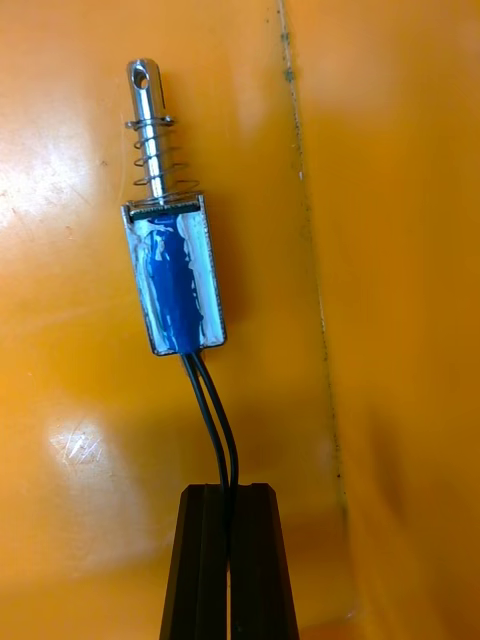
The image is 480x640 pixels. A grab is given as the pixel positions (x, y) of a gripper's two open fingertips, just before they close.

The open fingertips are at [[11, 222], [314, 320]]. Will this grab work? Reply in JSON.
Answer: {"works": false, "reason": "blocked"}

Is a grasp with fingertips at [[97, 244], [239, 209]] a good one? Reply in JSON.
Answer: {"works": true}

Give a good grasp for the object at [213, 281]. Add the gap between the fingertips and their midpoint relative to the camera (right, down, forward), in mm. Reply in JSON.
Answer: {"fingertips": [[76, 243], [259, 210]], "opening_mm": 38, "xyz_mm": [-13, -17, 81]}

